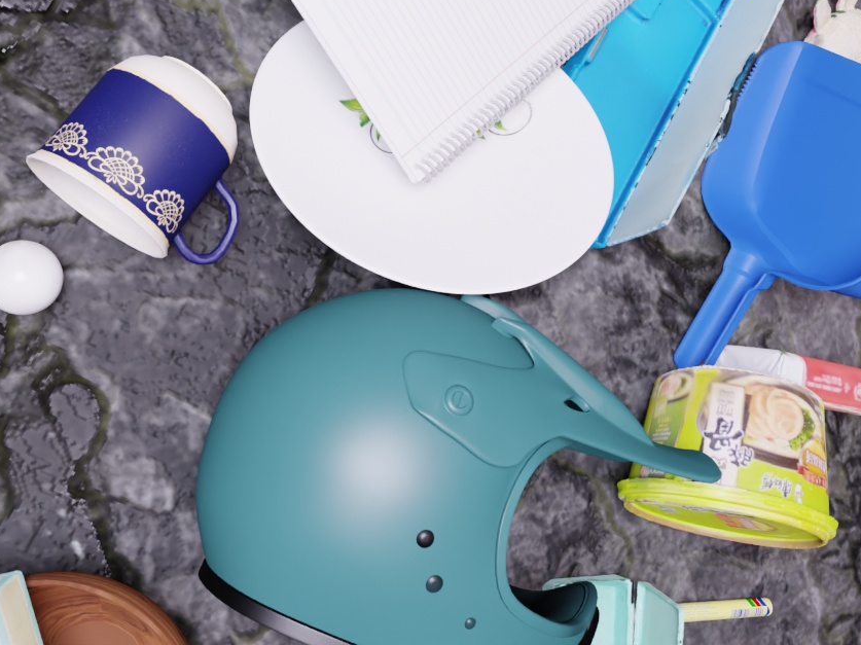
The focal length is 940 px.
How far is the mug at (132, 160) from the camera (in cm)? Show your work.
Edges: (78, 103), (230, 244)
True span across the view: about 11.5 cm
Span in pixels = sqrt((230 - 78)^2 + (244 - 103)^2) = 207 px
Depth = focal length * true span / span in pixels = 940 * 11.5 / 207 = 52.2 cm
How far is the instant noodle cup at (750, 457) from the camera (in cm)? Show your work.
Edges: (617, 484), (828, 484)
True span across the view: about 14.8 cm
Span in pixels = 828 - 617 = 211 px
Depth = focal length * true span / span in pixels = 940 * 14.8 / 211 = 65.9 cm
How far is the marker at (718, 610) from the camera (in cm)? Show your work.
Edges: (681, 612), (773, 606)
True span across the view: about 7.0 cm
Span in pixels = sqrt((773 - 681)^2 + (612 - 606)^2) = 92 px
Depth = focal length * true span / span in pixels = 940 * 7.0 / 92 = 71.5 cm
